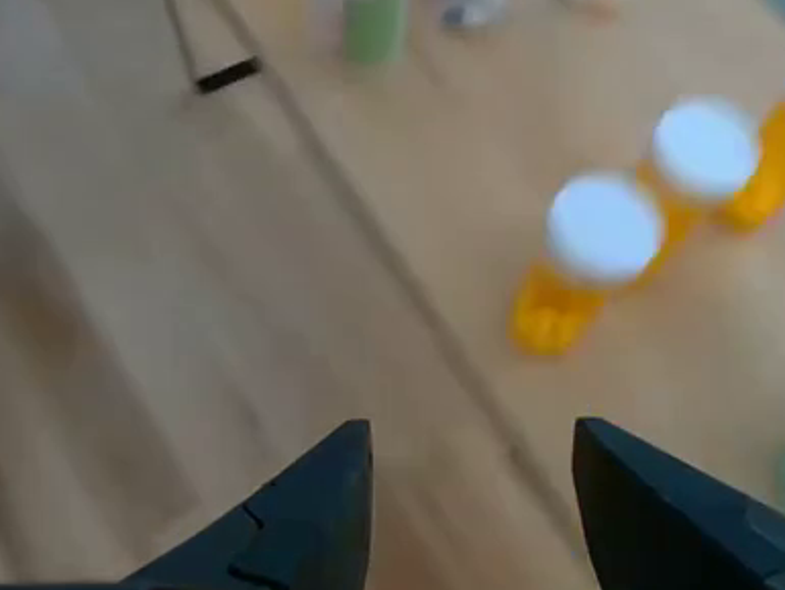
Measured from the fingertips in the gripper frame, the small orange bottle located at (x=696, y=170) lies 0.055 m right, 0.036 m up and 0.066 m forward.
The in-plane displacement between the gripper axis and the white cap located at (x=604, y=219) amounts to 0.032 m right and 0.026 m up.
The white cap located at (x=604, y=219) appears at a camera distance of 0.153 m.
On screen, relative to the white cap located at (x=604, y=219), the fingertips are lower.
